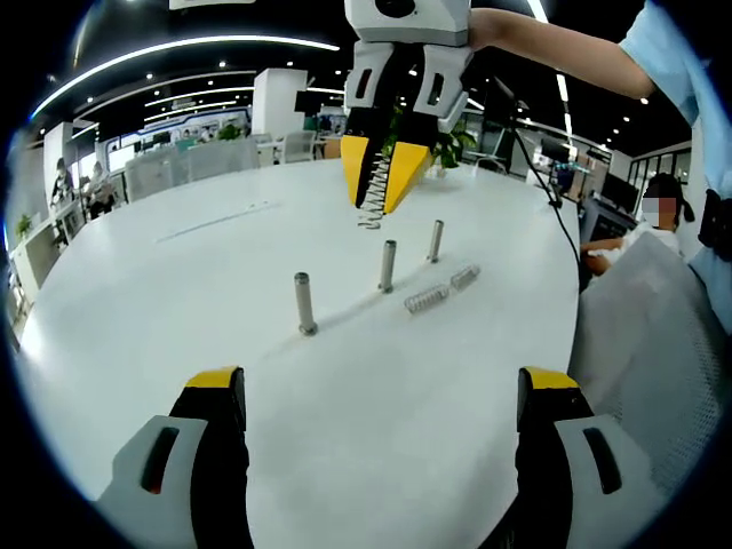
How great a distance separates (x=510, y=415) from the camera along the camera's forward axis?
5.45 inches

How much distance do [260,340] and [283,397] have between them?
0.06m

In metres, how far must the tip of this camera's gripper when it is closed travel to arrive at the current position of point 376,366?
0.07

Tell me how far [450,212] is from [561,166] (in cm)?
558.1

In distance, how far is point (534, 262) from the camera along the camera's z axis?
14.27 inches

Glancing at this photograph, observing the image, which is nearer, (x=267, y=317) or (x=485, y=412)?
(x=485, y=412)

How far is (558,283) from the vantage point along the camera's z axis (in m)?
0.31

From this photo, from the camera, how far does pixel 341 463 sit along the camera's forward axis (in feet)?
0.36

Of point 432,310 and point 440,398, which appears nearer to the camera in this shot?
point 440,398

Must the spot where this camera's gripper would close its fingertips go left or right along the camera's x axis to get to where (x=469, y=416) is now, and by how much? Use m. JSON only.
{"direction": "right", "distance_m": 0.065}

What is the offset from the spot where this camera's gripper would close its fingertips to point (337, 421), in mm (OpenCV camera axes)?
(-29, 45, 22)

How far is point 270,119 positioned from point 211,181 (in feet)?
16.23

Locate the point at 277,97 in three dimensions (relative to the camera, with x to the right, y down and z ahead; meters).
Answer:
(-2.236, -3.850, 4.174)

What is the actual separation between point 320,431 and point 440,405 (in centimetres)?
8.7

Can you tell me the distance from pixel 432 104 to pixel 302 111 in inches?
162.94

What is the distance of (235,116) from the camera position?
173.24 inches

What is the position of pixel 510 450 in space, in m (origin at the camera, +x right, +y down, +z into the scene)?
(0.095, 0.129, 0.114)

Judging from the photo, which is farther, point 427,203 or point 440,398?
point 427,203

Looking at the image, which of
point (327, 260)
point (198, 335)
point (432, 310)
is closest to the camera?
point (198, 335)

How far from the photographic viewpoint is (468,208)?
0.59 m

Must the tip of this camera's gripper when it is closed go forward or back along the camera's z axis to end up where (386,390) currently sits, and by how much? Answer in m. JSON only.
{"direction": "forward", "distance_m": 0.047}

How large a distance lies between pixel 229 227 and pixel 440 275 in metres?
0.38

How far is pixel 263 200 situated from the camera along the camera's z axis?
1.705 ft

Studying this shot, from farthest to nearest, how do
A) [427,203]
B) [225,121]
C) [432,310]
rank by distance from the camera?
[225,121] → [427,203] → [432,310]

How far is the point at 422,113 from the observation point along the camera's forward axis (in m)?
0.12

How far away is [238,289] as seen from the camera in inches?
9.53

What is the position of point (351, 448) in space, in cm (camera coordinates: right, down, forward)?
(-1.5, 11.5, 12.1)
